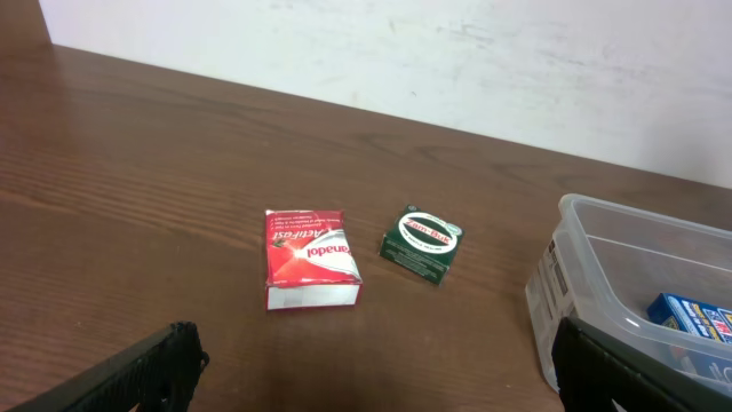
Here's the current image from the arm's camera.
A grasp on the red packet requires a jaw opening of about 6.3 cm.
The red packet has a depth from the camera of 26.7 cm.
